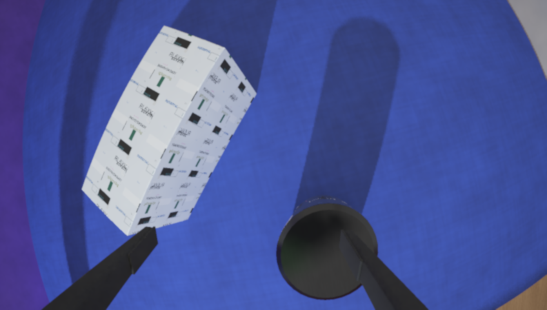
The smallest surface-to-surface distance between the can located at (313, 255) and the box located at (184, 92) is 11 centimetres.
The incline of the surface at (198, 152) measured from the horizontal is 90°.
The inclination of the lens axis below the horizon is 79°.
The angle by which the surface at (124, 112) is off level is 0°.
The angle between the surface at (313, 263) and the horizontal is 0°.
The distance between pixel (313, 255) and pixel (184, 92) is 16 centimetres.
